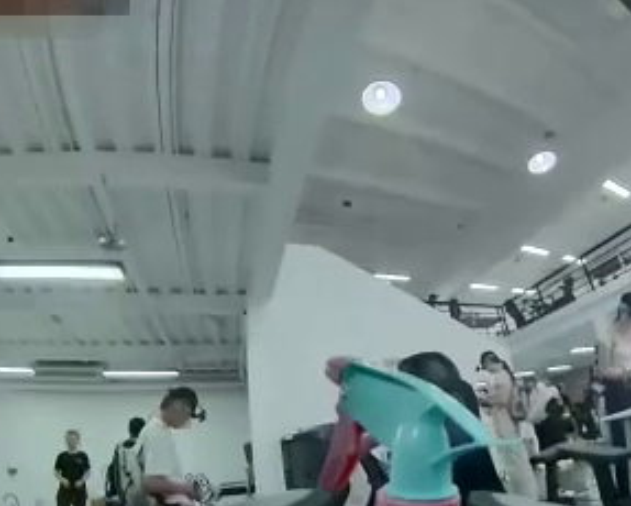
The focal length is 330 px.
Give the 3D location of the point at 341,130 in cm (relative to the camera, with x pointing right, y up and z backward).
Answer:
(37.8, 200.7, -549.8)

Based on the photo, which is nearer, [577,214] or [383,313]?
[383,313]

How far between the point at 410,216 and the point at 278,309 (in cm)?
443.4

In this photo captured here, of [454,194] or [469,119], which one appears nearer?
[469,119]

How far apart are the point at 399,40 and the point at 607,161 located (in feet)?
15.336

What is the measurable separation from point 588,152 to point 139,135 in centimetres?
715.2

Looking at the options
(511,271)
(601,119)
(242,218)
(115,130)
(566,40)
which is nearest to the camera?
(115,130)

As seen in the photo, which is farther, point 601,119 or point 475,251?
point 475,251

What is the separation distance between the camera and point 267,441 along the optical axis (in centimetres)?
271.9

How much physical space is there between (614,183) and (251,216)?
714.5cm

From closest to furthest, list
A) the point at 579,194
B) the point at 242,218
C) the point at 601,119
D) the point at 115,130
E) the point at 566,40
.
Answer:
the point at 115,130
the point at 242,218
the point at 566,40
the point at 601,119
the point at 579,194

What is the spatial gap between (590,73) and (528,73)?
3.601 feet

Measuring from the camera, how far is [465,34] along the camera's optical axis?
4055 millimetres

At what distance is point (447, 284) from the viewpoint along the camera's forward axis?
7353 millimetres

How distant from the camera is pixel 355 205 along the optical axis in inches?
266.19

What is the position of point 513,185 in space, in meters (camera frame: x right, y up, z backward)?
(4.108, 1.607, -6.361)

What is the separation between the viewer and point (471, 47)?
421.2 cm

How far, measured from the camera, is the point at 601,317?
442.7 centimetres

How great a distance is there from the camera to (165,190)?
240.1cm

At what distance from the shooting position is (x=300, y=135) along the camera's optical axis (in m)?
1.780

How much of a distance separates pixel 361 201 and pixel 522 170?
3350mm

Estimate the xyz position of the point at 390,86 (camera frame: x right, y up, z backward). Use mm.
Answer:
(875, 2184, -4181)

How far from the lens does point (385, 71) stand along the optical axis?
4653 millimetres
